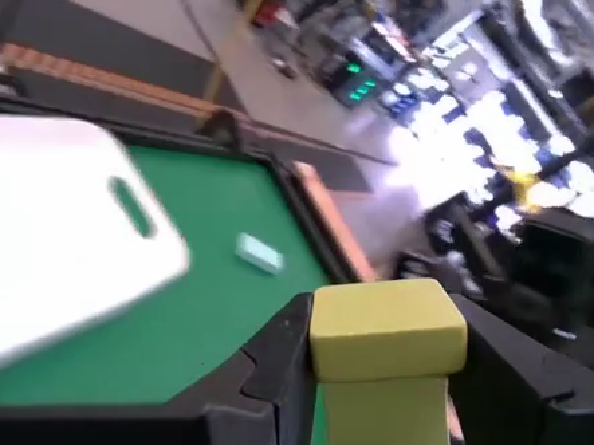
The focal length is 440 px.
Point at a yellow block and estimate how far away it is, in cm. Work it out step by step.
Pixel: (388, 329)
Endpoints: (309, 336), (464, 324)
Size in the image = √((464 - 309)² + (336 - 324)²) = 155 px
True size ≈ 3.1 cm
Depth = focal length · true size / size in the image = 440 · 3.1 / 155 = 8.8 cm
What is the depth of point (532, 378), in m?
0.07
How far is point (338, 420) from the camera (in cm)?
9.4
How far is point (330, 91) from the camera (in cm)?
470.0
